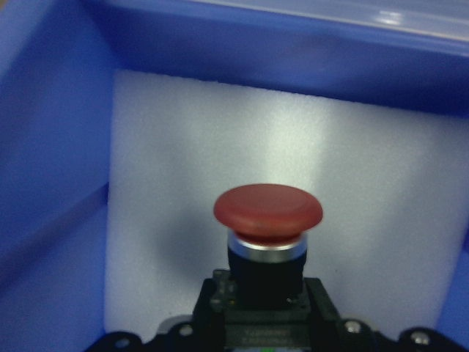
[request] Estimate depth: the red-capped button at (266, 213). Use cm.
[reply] About 12.8 centimeters.
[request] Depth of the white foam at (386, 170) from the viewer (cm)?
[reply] About 16.2 centimeters.
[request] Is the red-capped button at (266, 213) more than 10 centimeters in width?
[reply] Nope.
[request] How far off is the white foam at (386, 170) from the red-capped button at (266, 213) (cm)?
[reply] About 7.1 centimeters.
